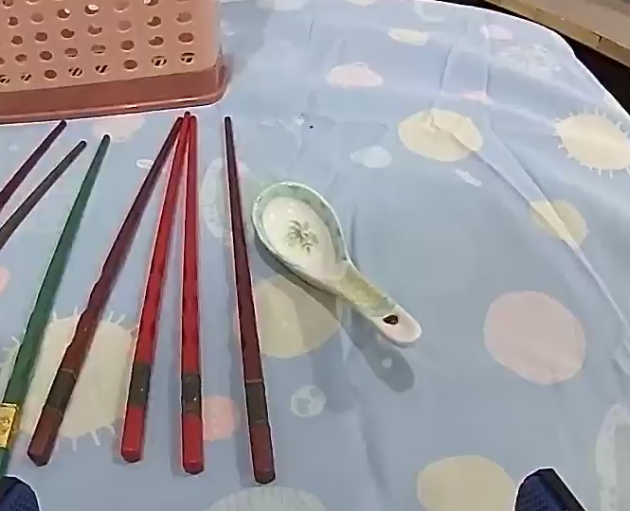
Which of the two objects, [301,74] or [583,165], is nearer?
[583,165]

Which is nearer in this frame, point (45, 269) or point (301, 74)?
point (45, 269)

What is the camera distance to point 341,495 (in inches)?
7.39

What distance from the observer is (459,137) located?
0.349 meters

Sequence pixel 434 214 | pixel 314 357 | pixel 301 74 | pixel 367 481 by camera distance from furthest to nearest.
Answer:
1. pixel 301 74
2. pixel 434 214
3. pixel 314 357
4. pixel 367 481

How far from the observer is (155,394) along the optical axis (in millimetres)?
218

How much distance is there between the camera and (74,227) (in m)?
0.286

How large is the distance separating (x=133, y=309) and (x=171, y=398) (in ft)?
0.170

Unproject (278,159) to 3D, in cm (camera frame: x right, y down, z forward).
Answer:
(-2.1, -5.5, 33.3)

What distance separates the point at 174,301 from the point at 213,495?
3.72 inches

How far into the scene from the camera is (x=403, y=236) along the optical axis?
28.5 cm

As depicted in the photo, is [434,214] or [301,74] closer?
[434,214]

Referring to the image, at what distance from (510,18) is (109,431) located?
1.652ft

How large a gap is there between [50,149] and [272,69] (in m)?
0.168

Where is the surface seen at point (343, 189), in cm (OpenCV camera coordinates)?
(1.5, -3.5, 31.0)

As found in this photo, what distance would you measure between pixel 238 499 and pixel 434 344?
0.338 ft

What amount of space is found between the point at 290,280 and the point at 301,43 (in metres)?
0.258

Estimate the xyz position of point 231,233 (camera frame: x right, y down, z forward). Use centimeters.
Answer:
(-4.1, -1.1, 28.9)

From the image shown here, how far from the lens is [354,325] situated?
245 millimetres

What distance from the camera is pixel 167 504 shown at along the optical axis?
183mm

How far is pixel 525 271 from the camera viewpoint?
26.9cm

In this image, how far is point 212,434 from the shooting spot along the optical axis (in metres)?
0.205

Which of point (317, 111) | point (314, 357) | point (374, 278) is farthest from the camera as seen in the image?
point (317, 111)
